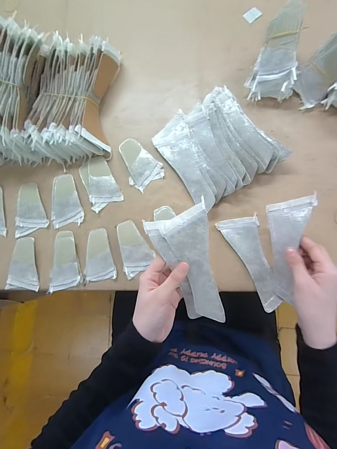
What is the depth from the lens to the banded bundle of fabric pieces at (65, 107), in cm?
45.7
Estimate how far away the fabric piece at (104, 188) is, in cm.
46.1
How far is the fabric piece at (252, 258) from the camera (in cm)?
40.6
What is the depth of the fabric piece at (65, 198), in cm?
46.7
